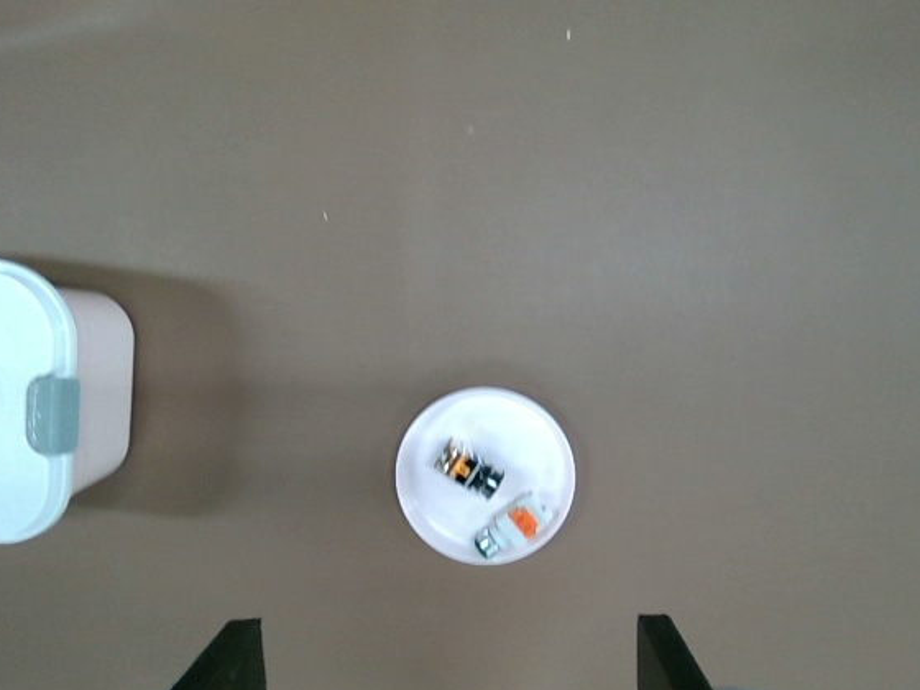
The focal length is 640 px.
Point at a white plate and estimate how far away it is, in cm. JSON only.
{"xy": [500, 423], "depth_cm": 65.5}
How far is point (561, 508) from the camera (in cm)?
66.4
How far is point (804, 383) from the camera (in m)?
0.647
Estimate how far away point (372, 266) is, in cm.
64.6
